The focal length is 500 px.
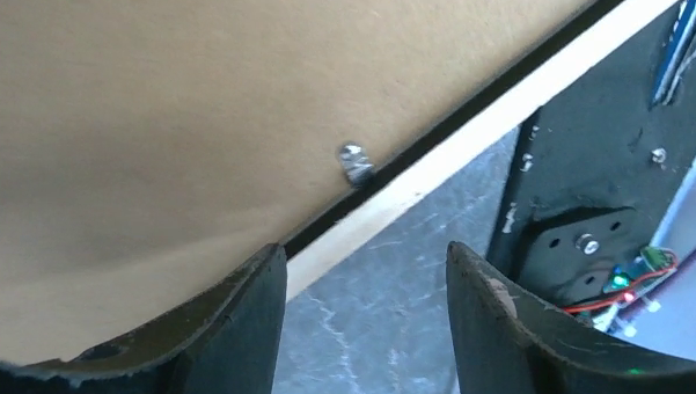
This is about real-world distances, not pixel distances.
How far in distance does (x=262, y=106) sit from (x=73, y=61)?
0.151ft

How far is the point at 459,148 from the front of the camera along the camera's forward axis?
16.2 cm

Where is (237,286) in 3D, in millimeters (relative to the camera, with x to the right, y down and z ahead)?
(-23, 19, 107)

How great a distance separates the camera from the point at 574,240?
25.0 cm

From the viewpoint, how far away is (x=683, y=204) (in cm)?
27.8

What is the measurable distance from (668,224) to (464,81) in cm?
20.5

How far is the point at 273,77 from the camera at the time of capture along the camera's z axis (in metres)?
0.136

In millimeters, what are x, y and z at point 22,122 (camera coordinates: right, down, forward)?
(-77, -18, 121)

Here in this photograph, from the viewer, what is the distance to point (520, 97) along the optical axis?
0.519ft

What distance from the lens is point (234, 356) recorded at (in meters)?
0.093

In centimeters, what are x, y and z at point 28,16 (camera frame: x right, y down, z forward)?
(-6.8, -3.9, 10.9)

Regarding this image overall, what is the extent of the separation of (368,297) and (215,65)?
0.133 meters

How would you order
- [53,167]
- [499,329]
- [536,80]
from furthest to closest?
1. [536,80]
2. [53,167]
3. [499,329]

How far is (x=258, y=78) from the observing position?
0.443ft

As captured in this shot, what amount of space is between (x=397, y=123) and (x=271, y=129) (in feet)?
0.131

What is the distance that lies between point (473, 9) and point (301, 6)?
2.02 inches

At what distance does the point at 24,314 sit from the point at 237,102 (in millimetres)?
91

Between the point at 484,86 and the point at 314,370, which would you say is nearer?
the point at 484,86

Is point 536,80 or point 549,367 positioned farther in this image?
point 536,80

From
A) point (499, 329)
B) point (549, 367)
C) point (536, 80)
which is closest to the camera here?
point (549, 367)

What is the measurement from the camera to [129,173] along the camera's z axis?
0.454 ft

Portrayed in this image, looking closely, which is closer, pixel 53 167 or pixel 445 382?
pixel 53 167

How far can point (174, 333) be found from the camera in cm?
8.4
